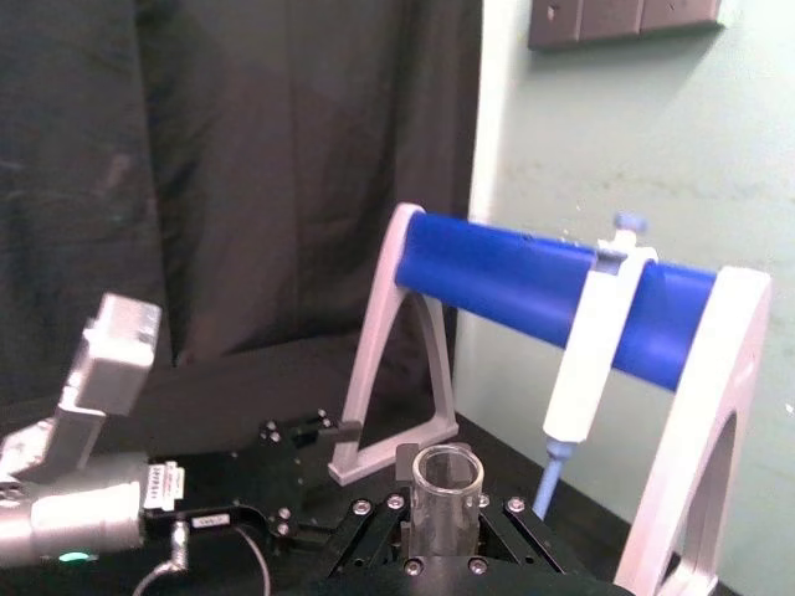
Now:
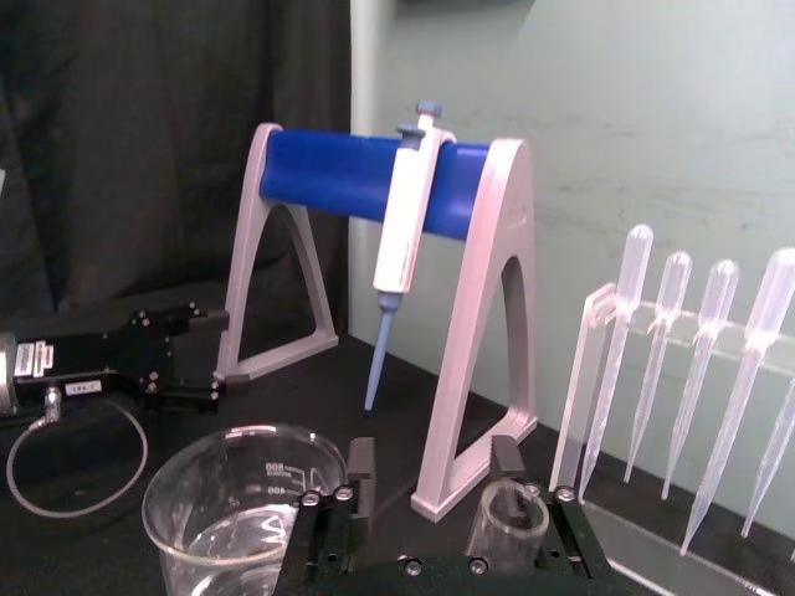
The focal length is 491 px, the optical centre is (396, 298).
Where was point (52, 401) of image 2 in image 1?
[180, 542]
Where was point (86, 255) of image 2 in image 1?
[206, 311]
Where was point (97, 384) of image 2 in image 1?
[225, 517]
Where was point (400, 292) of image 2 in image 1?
[578, 442]
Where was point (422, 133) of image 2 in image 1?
[624, 256]
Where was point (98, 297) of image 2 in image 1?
[213, 352]
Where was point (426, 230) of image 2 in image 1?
[615, 366]
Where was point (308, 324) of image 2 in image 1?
[427, 405]
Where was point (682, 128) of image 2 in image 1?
out of view
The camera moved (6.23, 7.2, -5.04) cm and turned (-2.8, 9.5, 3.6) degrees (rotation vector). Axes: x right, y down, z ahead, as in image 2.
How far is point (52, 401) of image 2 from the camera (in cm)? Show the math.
Match in image 1: (180, 542)
Lens distortion: small
With the camera's turn undone = (180, 542) rotated by (2.8, -9.5, -3.6) degrees = (98, 549)
Parallax in y = 549 − 401 = 148 px
Pixels from centre = 549 − 298 = 251 px
Depth = (focal length × move down − pixels from centre × move ahead) ÷ parallax = (491 × 7.2 − 251 × (-5.04)) ÷ 148 = (3535.2 − (-1265.04)) ÷ 148 = 4800.24 ÷ 148 = 32.4 cm
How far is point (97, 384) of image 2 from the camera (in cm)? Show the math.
Match in image 1: (225, 517)
Lens distortion: small
With the camera's turn undone = (225, 517) rotated by (2.8, -9.5, -3.6) degrees = (147, 517)
Parallax in y = 517 − 384 = 133 px
Pixels from centre = 517 − 298 = 219 px
Depth = (focal length × move down − pixels from centre × move ahead) ÷ parallax = (491 × 7.2 − 219 × (-5.04)) ÷ 133 = (3535.2 − (-1103.76)) ÷ 133 = 4638.96 ÷ 133 = 34.9 cm
